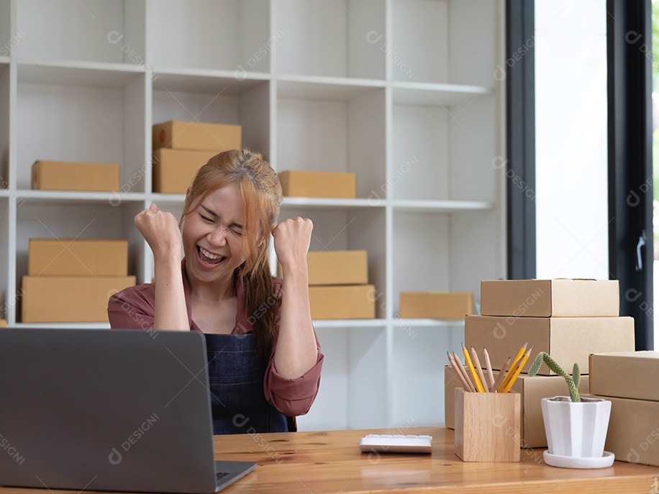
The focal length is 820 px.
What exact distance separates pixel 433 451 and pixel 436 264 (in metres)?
2.14

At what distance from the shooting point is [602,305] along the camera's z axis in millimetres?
1568

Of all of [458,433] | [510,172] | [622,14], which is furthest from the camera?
[510,172]

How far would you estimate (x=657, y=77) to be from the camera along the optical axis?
248 cm

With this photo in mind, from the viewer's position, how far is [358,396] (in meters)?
3.32

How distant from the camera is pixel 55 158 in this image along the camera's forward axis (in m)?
3.06

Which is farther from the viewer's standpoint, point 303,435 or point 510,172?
point 510,172

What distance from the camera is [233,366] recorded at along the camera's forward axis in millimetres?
1855

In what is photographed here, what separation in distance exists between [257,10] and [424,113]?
0.86 m

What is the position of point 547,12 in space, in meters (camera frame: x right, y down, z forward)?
(0.81, -0.87, 3.05)

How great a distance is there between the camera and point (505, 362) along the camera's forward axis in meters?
1.57

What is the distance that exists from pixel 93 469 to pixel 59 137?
222cm

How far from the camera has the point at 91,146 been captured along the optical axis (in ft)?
10.2

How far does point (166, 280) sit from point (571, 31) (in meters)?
1.87

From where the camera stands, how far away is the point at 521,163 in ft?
10.3

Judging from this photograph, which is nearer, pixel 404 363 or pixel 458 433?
pixel 458 433

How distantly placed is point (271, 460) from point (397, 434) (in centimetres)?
29

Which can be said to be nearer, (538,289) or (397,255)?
(538,289)

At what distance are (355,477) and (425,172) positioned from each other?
246 cm

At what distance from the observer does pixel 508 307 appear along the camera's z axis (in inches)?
63.0

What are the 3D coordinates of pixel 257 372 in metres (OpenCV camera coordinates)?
(-0.16, 0.29, 1.88)

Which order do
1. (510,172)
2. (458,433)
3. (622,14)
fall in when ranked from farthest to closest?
(510,172)
(622,14)
(458,433)

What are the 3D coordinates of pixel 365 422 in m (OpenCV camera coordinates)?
(0.14, 0.70, 3.25)
